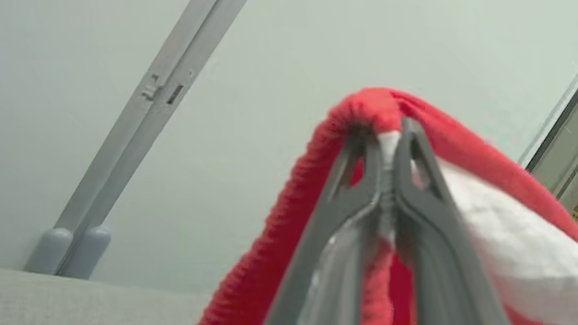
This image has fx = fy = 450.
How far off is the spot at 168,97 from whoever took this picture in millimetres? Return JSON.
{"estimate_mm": 683}
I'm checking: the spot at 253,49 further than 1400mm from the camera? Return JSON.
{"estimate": false}
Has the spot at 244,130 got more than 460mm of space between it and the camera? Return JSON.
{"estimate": true}
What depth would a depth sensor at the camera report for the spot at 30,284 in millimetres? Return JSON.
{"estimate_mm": 424}
